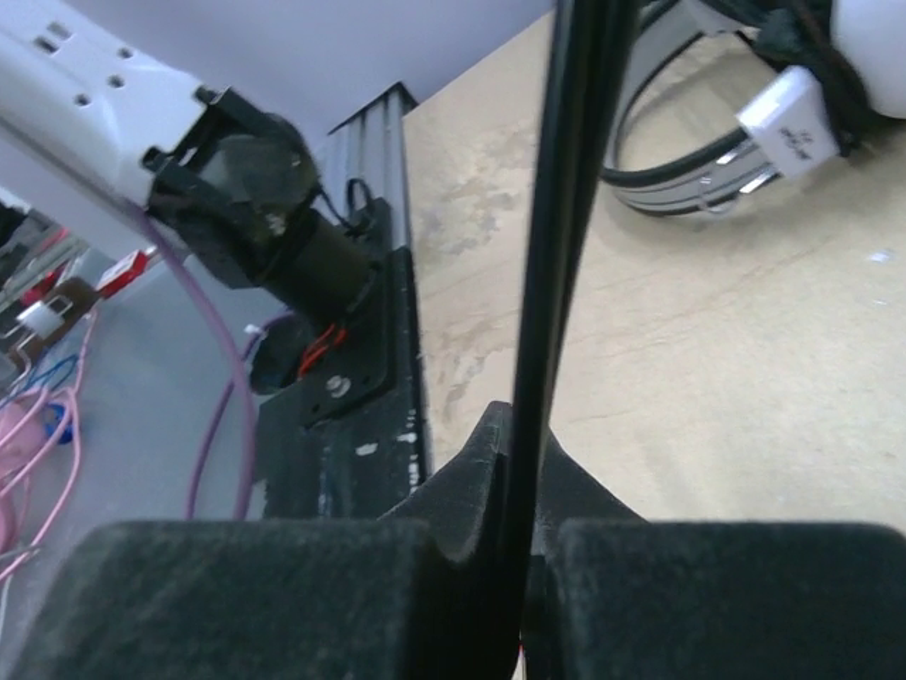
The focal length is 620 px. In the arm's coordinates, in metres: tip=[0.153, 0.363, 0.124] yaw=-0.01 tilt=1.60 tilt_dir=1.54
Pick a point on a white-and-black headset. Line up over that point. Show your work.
White-and-black headset: at (879, 60)
Going straight down, the gripper lands at: (677, 566)
Error right in the picture ≈ 0.129 m
Error up in the picture ≈ 0.146 m
Picture right, in the arm's axes = (cos(yaw), sin(yaw)) = (cos(-0.01), sin(-0.01)) = (1.000, -0.010)
Picture up, in the arm's axes = (-sin(yaw), cos(yaw)) = (0.010, 1.000)
Move = error right × picture right + error up × picture up = 0.129 × (1.000, -0.010) + 0.146 × (0.010, 1.000) = (0.130, 0.145) m
New position = tip + move = (0.153, 0.363) + (0.130, 0.145) = (0.283, 0.508) m
Distance to move = √(0.130² + 0.145²) = 0.195 m
Lined up before moving (within 0.02 m)? 0.195 ≥ 0.02, so no
